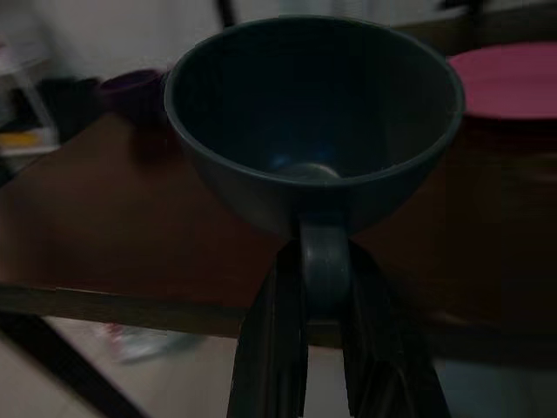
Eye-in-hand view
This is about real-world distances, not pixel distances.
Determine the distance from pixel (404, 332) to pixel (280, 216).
Roughly 43 millimetres.
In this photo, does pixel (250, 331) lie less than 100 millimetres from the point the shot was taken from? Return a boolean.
True
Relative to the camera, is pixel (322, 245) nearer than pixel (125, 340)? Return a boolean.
True
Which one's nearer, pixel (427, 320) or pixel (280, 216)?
The nearer one is pixel (280, 216).
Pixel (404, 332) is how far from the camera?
Approximately 71 millimetres.
